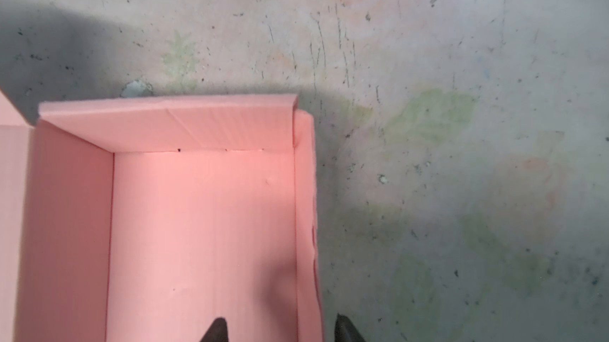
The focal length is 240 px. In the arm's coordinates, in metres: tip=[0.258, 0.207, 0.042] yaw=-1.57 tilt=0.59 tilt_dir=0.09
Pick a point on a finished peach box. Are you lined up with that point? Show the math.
Finished peach box: pixel (121, 223)
Going straight down, the gripper lands at: (277, 305)
Offset right in the picture ≈ -0.085 m
Offset up in the picture ≈ 0.039 m
Picture right, in the arm's axes = (cos(yaw), sin(yaw)) = (cos(-1.57), sin(-1.57)) = (0.001, -1.000)
Picture up, in the arm's axes = (-sin(yaw), cos(yaw)) = (1.000, 0.001)
Move = offset right × picture right + offset up × picture up = -0.085 × (0.001, -1.000) + 0.039 × (1.000, 0.001) = (0.039, 0.085) m
Target = tip + move = (0.258, 0.207) + (0.039, 0.085) = (0.297, 0.292) m
Length of the move = √(0.039² + 0.085²) = 0.094 m
Lined up (within 0.02 m)? 0.094 ≥ 0.02, so no
